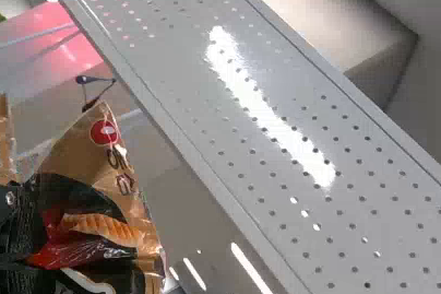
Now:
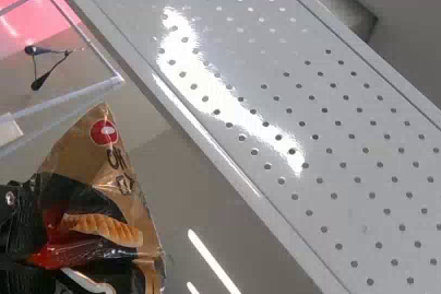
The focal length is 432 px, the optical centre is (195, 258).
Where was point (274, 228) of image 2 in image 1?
[263, 254]
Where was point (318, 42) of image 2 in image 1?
[315, 88]
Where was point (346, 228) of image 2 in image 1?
[326, 255]
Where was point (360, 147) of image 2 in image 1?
[346, 182]
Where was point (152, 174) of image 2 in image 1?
[193, 191]
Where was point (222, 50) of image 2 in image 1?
[229, 98]
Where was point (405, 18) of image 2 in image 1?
out of view
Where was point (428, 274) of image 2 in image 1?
out of view
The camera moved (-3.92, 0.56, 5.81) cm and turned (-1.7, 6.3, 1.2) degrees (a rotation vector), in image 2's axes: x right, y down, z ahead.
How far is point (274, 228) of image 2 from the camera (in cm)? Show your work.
Match in image 1: (263, 254)
Lens distortion: small
Corrected for the turn = (263, 254) rotated by (1.7, -6.3, -1.2) degrees = (215, 240)
Disparity in x = 215 − 274 = -59 px
Pixels from centre = 215 − 195 = 20 px
Depth = (focal length × move right − pixels from centre × move ahead) ÷ disparity = (432 × (-3.92) − 20 × 5.81) ÷ (-59) = (-1693.44 − 116.2) ÷ (-59) = -1809.64 ÷ (-59) = 30.7 cm
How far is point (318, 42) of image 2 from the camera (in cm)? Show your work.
Match in image 1: (315, 88)
Lens distortion: small
Corrected for the turn = (315, 88) rotated by (1.7, -6.3, -1.2) degrees = (263, 75)
Disparity in x = 263 − 318 = -55 px
Pixels from centre = 263 − 195 = 68 px
Depth = (focal length × move right − pixels from centre × move ahead) ÷ disparity = (432 × (-3.92) − 68 × 5.81) ÷ (-55) = (-1693.44 − 395.08) ÷ (-55) = -2088.52 ÷ (-55) = 38.0 cm
